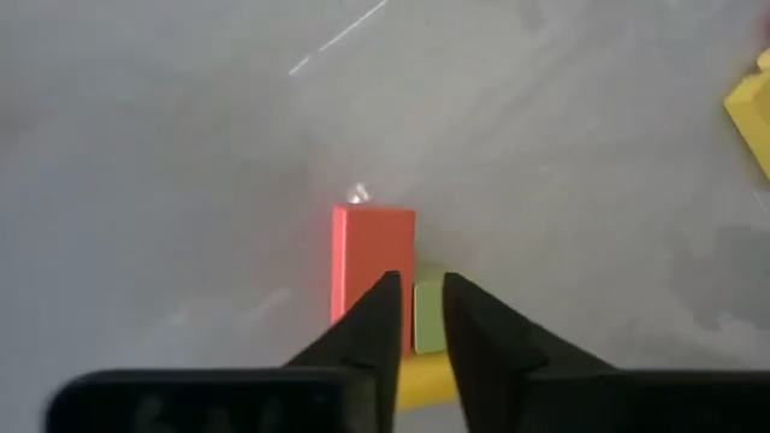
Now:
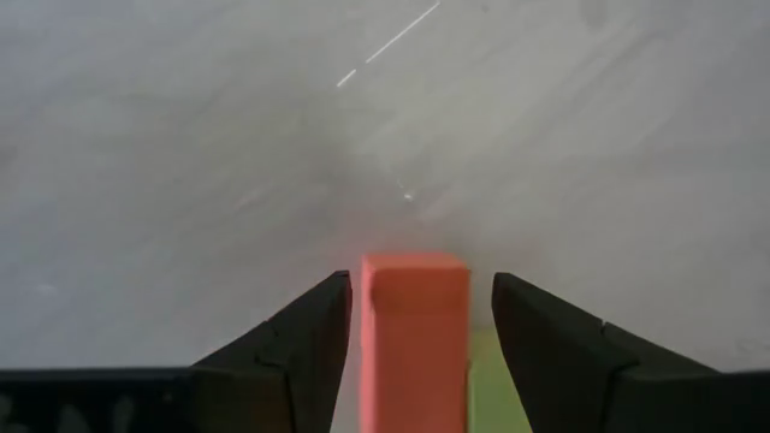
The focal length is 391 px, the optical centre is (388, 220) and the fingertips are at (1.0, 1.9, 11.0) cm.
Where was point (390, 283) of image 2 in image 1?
[355, 222]
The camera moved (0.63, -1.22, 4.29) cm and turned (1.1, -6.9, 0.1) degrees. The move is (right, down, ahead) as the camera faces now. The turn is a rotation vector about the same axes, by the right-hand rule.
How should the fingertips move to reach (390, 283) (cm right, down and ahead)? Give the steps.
In image 1: (355, 222)
Lens distortion: small
With the camera's turn undone = (355, 222) rotated by (-1.1, 6.9, -0.1) degrees = (402, 230)
Shift in y = 230 - 283 = -53 px
Pixels from centre = 230 - 220 = 10 px
Depth = (focal length * move down - pixels from centre * move ahead) / shift = (391 * (-1.22) - 10 * 4.29) / (-53) = (-477.02 - 42.9) / (-53) = -519.92 / (-53) = 9.8 cm
Right of the camera = (x - centre x) * depth / focal length = (390 - 388) * 9.8 / 391 = 0.1 cm
Down from the camera = (y - centre y) * depth / focal length = (283 - 220) * 9.8 / 391 = 1.6 cm
Offset = (right, down, depth) - fingertips = (0.1, 1.6, 9.8) - (1.0, 1.9, 11.0) = (-0.9, -0.3, -1.2) cm
If I closed now, would that point be between the fingertips? yes
